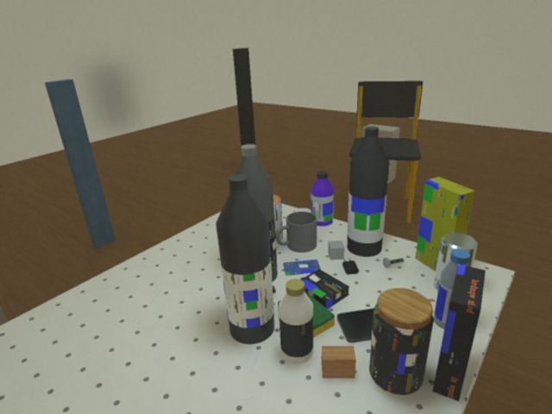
(1) Are the camera and the block at column 338, row 361 separated by more than 1.2 meters?
Solution: no
(2) Give me the depth of the spot at column 398, row 366. Answer in metres.
Solution: 0.557
(3) Which is closer to where the photo was taken from, the box at column 325, row 288 or the spot at column 341, row 363?
Solution: spot at column 341, row 363
